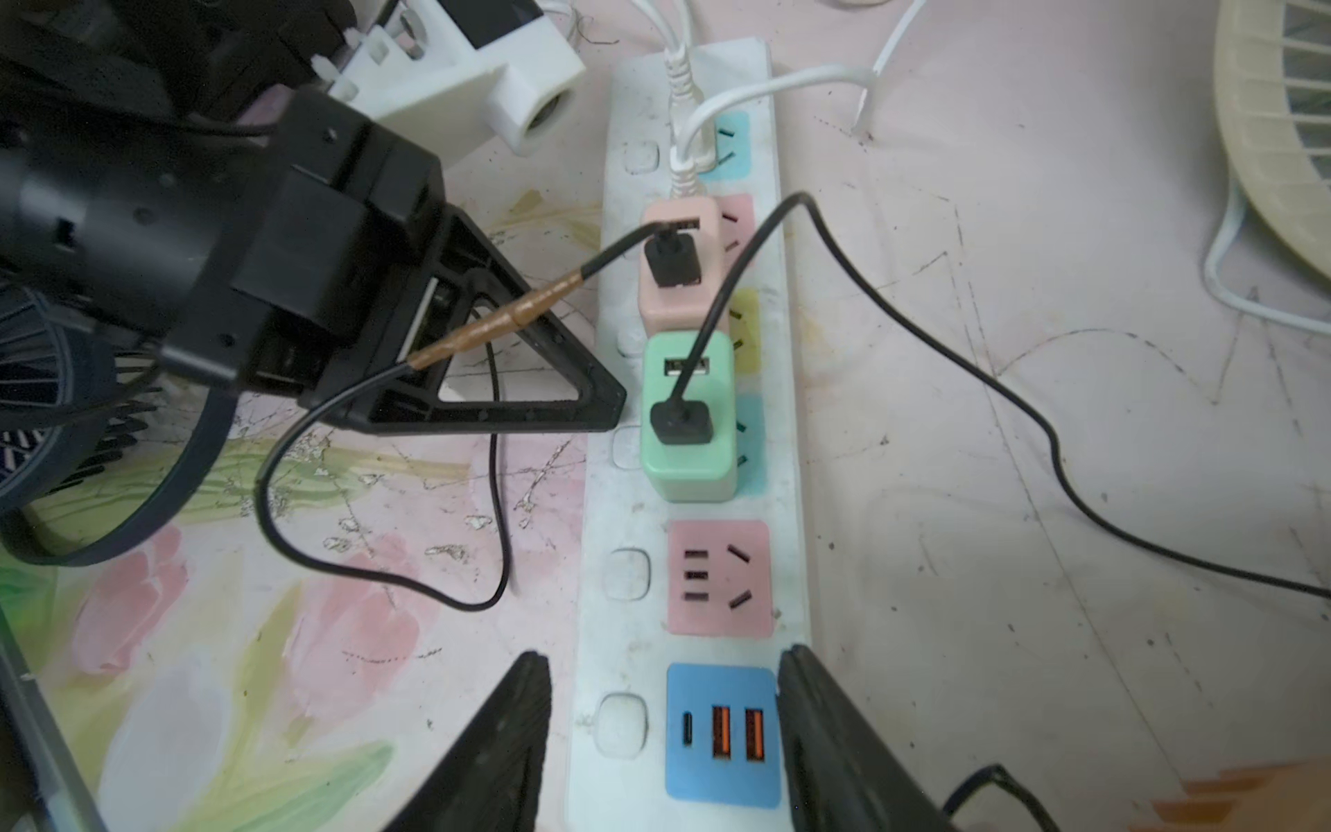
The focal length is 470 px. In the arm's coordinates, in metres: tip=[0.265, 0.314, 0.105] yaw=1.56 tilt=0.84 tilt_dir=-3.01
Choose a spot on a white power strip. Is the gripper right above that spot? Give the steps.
White power strip: at (597, 505)
Spot straight below the gripper: (689, 651)
Gap right in the image: about -0.032 m
Gap up in the image: about 0.045 m
Image right, in the arm's axes = (cos(yaw), sin(yaw)) = (cos(1.56), sin(1.56)) = (0.011, 1.000)
Image up, in the arm's axes = (-sin(yaw), cos(yaw)) = (-1.000, 0.011)
Move = gap right * image right + gap up * image up = -0.032 * (0.011, 1.000) + 0.045 * (-1.000, 0.011) = (-0.045, -0.032) m
Target = tip + move = (0.265, 0.314) + (-0.045, -0.032) = (0.220, 0.282) m
Length of the move = sqrt((-0.045)^2 + (-0.032)^2) = 0.055 m
Lined up (within 0.02 m)? 0.055 >= 0.02, so no
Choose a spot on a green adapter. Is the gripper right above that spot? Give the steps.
Green adapter: at (690, 473)
Spot straight below the gripper: (689, 651)
Gap right in the image: about 0.006 m
Gap up in the image: about 0.043 m
Image right, in the arm's axes = (cos(yaw), sin(yaw)) = (cos(1.56), sin(1.56)) = (0.011, 1.000)
Image up, in the arm's axes = (-sin(yaw), cos(yaw)) = (-1.000, 0.011)
Move = gap right * image right + gap up * image up = 0.006 * (0.011, 1.000) + 0.043 * (-1.000, 0.011) = (-0.043, 0.006) m
Target = tip + move = (0.265, 0.314) + (-0.043, 0.006) = (0.222, 0.320) m
Length of the move = sqrt((-0.043)^2 + 0.006^2) = 0.043 m
Lined up (within 0.02 m)? 0.043 >= 0.02, so no
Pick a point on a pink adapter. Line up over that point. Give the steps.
Pink adapter: at (680, 308)
Spot straight below the gripper: (689, 651)
Gap right in the image: about 0.003 m
Gap up in the image: about 0.087 m
Image right, in the arm's axes = (cos(yaw), sin(yaw)) = (cos(1.56), sin(1.56)) = (0.011, 1.000)
Image up, in the arm's axes = (-sin(yaw), cos(yaw)) = (-1.000, 0.011)
Move = gap right * image right + gap up * image up = 0.003 * (0.011, 1.000) + 0.087 * (-1.000, 0.011) = (-0.087, 0.004) m
Target = tip + move = (0.265, 0.314) + (-0.087, 0.004) = (0.178, 0.318) m
Length of the move = sqrt((-0.087)^2 + 0.004^2) = 0.087 m
Lined up to begin with (within 0.02 m)? 0.087 >= 0.02, so no
